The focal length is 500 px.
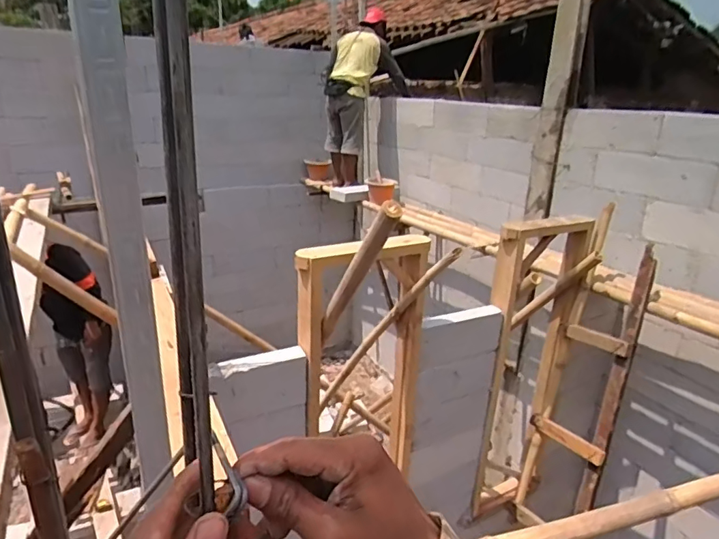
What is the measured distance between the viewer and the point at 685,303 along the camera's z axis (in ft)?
6.361

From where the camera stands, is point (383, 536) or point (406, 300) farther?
point (406, 300)

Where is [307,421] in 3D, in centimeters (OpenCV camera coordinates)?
(-18.2, 53.7, 177.3)

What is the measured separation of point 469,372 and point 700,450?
1154mm

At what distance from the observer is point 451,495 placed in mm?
2257

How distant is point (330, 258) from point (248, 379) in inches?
18.84

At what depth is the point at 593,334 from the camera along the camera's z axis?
2.104 metres

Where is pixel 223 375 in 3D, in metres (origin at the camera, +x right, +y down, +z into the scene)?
(-0.431, 0.336, 1.587)

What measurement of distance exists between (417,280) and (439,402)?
0.620m

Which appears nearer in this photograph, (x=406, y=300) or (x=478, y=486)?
(x=406, y=300)

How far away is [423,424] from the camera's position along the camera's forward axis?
2.126 metres

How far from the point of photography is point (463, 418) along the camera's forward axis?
86.18 inches

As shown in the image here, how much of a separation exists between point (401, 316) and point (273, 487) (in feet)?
5.257

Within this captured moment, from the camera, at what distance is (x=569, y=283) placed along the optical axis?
209.1cm

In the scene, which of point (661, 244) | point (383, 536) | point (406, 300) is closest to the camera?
point (383, 536)

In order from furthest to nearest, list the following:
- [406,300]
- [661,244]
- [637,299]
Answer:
[661,244] → [637,299] → [406,300]

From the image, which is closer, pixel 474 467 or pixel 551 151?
pixel 474 467

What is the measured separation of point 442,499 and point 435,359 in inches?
26.47

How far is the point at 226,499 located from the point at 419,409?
1910 millimetres

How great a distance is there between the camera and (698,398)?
218.2cm

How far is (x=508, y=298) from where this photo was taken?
213.5 cm

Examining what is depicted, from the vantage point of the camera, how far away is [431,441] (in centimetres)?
215.5

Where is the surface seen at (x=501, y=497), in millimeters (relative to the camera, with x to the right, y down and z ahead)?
(730, 1174, 2586)
